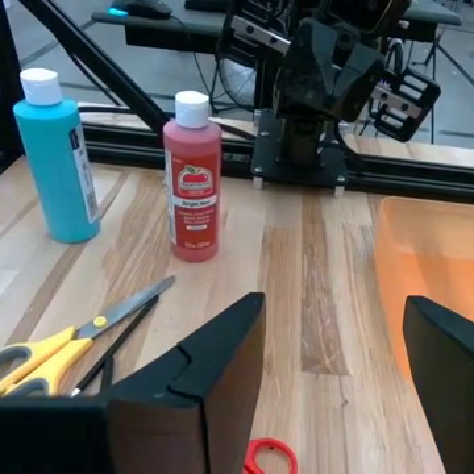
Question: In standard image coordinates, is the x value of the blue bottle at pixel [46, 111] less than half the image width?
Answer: Yes

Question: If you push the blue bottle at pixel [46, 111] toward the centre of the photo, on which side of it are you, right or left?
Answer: Left

